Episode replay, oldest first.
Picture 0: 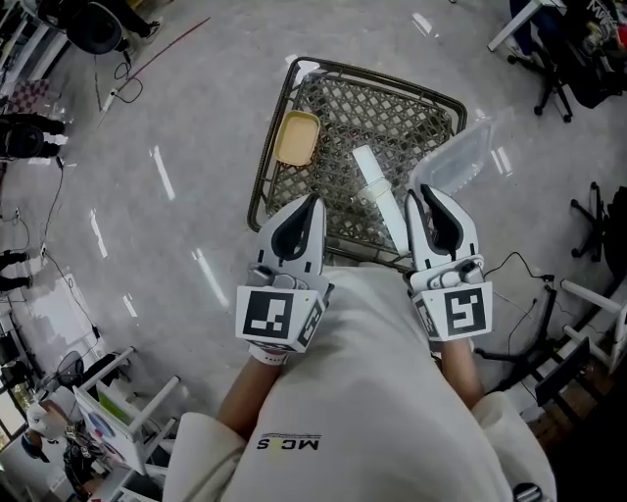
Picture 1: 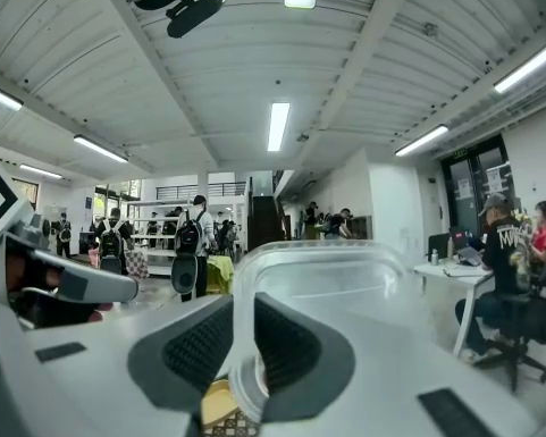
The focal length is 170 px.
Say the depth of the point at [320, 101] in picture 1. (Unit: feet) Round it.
From where the picture was taken, the point at [320, 101] in picture 1 is about 7 ft away.
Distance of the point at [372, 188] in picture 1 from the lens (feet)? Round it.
The camera sees the point at [372, 188] in picture 1 at a depth of 11 ft.
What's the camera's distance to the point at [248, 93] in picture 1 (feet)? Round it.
The camera's distance to the point at [248, 93] in picture 1 comes out to 6 ft.
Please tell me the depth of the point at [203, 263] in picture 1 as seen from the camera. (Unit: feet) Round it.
Looking through the camera, the point at [203, 263] in picture 1 is about 7 ft away.
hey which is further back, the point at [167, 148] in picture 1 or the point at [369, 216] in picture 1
From the camera's viewpoint, the farther of the point at [167, 148] in picture 1 and the point at [369, 216] in picture 1 is the point at [369, 216] in picture 1.
